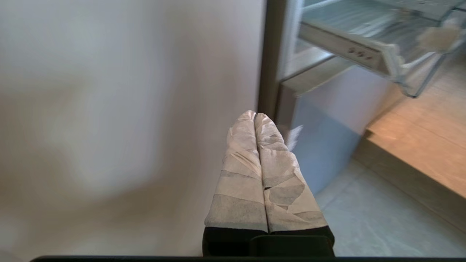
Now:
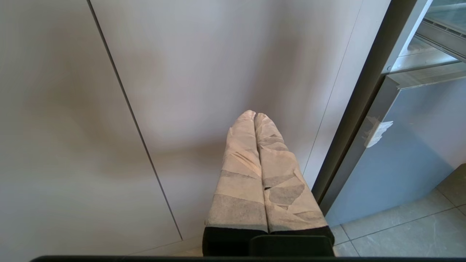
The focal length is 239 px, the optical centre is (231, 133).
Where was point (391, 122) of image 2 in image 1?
[300, 126]
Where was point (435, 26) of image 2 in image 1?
[311, 28]
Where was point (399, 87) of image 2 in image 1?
[296, 94]
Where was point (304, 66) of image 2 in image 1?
[192, 98]
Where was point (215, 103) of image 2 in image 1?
[89, 174]
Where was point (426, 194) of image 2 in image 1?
[344, 165]
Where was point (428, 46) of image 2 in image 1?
[310, 46]
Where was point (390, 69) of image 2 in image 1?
[283, 75]
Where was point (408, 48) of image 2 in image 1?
[294, 52]
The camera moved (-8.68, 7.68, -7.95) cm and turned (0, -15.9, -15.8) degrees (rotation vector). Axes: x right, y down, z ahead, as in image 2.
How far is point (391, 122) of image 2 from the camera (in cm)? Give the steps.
Same point in image 1: (300, 126)
Lens distortion: small
Corrected for the turn = (300, 126) rotated by (0, 15.9, 15.8) degrees = (379, 157)
Shift in y = 157 - 122 = 35 px
Pixels from centre = 157 - 133 = 24 px
Depth = (focal length * move down - pixels from centre * move ahead) / shift = (239 * 7.68 - 24 * (-7.95)) / 35 = (1835.52 - (-190.8)) / 35 = 2026.32 / 35 = 57.9 cm
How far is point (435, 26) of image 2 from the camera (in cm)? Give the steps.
Same point in image 1: (311, 28)
Lens distortion: small
Corrected for the turn = (311, 28) rotated by (0, 15.9, 15.8) degrees = (426, 50)
Shift in y = 50 - 26 = 24 px
Pixels from centre = 50 - 133 = -83 px
Depth = (focal length * move down - pixels from centre * move ahead) / shift = (239 * 7.68 - (-83) * (-7.95)) / 24 = (1835.52 - 659.85) / 24 = 1175.67 / 24 = 49.0 cm
